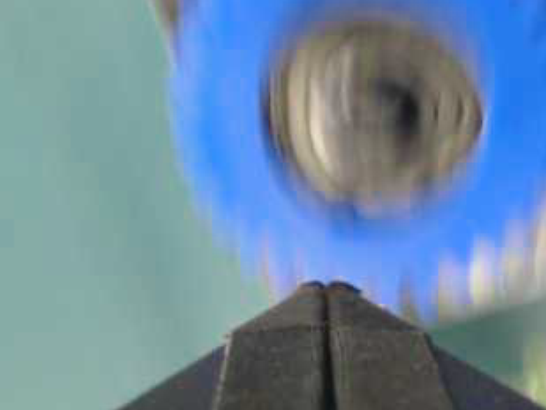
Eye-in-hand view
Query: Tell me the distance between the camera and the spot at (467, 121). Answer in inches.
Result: Approximately 7.0 inches.
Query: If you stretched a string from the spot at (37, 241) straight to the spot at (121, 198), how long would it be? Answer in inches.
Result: The distance is about 1.0 inches.
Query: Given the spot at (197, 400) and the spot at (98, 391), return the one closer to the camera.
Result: The spot at (197, 400).
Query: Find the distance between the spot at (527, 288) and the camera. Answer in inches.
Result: Depth: 9.9 inches.
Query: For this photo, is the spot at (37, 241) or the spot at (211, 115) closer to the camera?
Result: The closer one is the spot at (211, 115).
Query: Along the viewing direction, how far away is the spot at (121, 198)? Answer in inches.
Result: The spot at (121, 198) sits about 10.5 inches away.
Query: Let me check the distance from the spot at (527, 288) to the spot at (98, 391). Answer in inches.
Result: Just about 4.2 inches.
